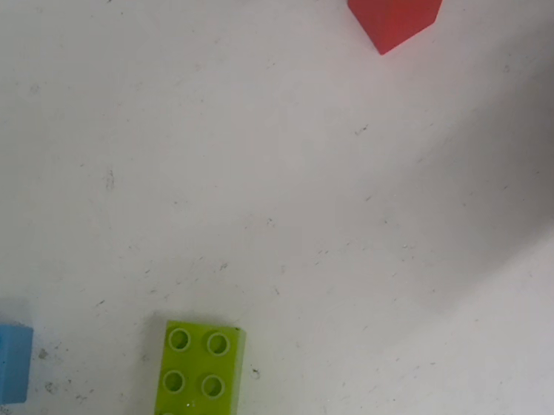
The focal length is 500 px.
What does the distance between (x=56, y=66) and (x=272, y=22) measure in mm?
110

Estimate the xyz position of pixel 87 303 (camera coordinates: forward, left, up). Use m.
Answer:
(0.230, 0.087, -0.043)

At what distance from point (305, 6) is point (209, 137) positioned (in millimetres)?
80

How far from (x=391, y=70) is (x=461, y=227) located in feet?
0.262

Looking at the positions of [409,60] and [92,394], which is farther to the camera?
[409,60]

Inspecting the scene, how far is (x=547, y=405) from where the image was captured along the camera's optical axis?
20.2 centimetres

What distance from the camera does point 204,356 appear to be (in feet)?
0.655

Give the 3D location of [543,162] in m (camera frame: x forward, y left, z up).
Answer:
(0.235, -0.125, 0.019)

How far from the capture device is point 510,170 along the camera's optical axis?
0.234 metres

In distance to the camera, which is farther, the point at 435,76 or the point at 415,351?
the point at 435,76

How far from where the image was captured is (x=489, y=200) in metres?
0.231

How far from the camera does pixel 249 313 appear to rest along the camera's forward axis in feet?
0.732

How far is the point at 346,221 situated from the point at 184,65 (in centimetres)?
10.9

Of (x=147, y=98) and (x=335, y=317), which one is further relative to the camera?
(x=147, y=98)

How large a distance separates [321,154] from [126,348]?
0.123m

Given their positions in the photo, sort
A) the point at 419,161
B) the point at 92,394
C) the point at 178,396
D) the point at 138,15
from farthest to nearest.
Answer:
the point at 138,15
the point at 419,161
the point at 92,394
the point at 178,396

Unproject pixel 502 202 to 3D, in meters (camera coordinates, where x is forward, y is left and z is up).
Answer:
(0.230, -0.105, 0.001)

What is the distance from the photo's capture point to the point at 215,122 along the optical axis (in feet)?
0.825

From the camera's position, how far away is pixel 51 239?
0.240m

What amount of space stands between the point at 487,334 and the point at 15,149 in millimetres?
238

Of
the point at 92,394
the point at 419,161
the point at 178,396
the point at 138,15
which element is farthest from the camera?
the point at 138,15

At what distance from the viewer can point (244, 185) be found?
24.1 centimetres

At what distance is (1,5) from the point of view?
0.279 metres
